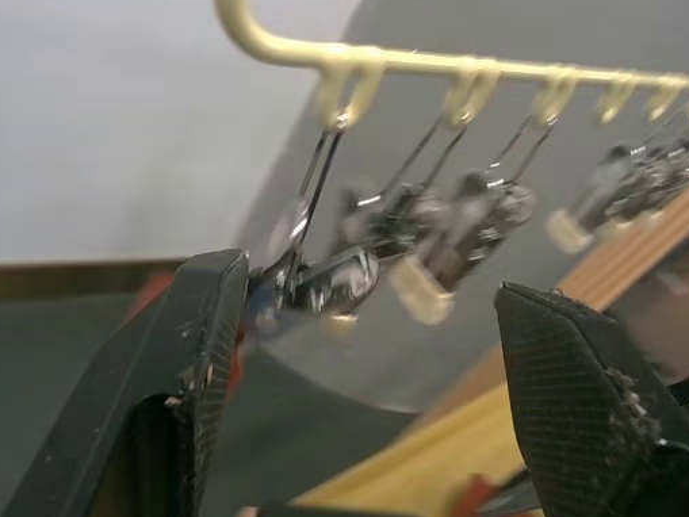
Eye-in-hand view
Euclidean distance the surface at column 638, row 505 to the surface at column 542, row 336	28 millimeters.
sensor-to-surface at column 459, row 456 distance	375 millimeters.
the surface at column 638, row 505 distance to camera	63 millimeters.
the surface at column 509, row 339 distance to camera	99 millimeters.
which nearer the surface at column 325, row 91 vs the surface at column 148, row 329	The surface at column 148, row 329.
the surface at column 542, row 336 depth from viewpoint	85 millimeters.
